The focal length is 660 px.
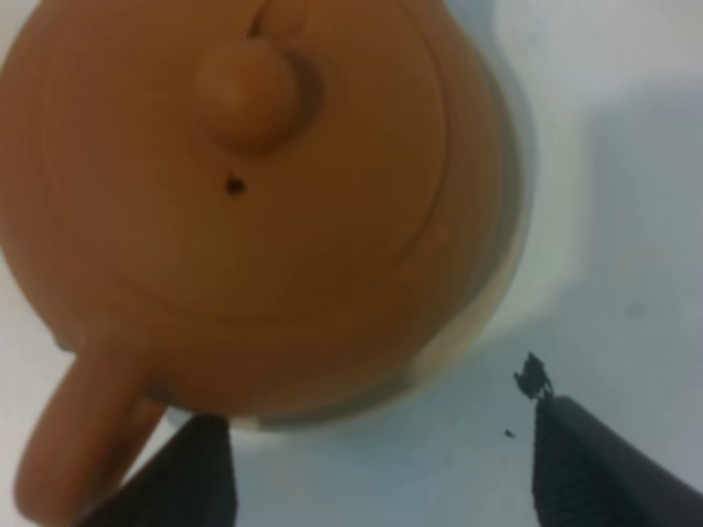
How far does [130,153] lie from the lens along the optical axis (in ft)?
0.313

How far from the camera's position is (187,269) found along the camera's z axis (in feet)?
0.313

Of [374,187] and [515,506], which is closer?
[374,187]

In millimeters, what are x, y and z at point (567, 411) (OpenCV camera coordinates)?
(35, 23, 108)

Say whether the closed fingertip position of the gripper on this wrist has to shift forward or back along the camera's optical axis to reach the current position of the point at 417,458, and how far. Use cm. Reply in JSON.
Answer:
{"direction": "forward", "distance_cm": 3.4}

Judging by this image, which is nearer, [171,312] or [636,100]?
[171,312]

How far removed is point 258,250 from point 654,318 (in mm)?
107

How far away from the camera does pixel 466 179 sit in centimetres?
11.2

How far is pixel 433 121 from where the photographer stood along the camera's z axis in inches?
4.17

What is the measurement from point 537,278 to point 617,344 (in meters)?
0.024

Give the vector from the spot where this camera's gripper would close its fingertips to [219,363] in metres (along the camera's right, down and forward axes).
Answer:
(-0.024, -0.016, -0.021)

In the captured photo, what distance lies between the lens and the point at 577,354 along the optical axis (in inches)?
6.19

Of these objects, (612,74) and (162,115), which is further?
(612,74)

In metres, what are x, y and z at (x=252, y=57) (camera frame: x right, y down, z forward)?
(-0.013, -0.028, 0.087)

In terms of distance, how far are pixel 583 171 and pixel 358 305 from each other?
0.086m

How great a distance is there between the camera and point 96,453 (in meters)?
0.092

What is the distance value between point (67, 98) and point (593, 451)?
0.297ft

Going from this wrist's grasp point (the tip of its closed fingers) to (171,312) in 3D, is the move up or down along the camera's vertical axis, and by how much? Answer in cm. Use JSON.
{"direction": "up", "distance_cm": 2.4}

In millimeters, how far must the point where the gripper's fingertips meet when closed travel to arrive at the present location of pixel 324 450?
37

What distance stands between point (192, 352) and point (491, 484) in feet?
0.288

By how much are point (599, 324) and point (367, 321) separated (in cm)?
7.9

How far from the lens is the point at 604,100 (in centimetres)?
16.3

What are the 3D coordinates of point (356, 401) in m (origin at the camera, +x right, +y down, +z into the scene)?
(0.002, 0.031, 0.153)

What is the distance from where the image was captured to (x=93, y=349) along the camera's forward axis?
95mm

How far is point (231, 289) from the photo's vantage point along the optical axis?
9.7 centimetres
